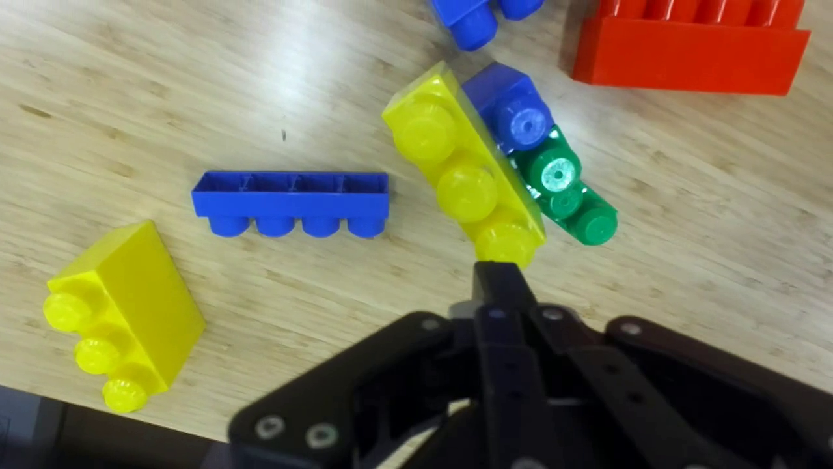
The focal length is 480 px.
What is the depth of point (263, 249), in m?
0.372
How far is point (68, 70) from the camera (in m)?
0.305
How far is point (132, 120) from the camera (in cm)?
32.6
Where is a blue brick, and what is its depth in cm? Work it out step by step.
Location: (273, 197)
Edge pixels: (193, 203), (388, 205)
Size in pixels = √((388 - 193)² + (205 - 203)²) = 195 px
True size ≈ 12.9 cm
Distance from the camera = focal length · true size / size in pixels = 480 · 12.9 / 195 = 31.8 cm
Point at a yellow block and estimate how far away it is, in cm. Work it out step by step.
Location: (120, 300)
Edge pixels: (85, 251), (174, 377)
Size in pixels = √((174 - 85)² + (377 - 251)²) = 154 px
True size ≈ 10.0 cm
Distance from the camera = focal length · true size / size in pixels = 480 · 10.0 / 154 = 31.2 cm
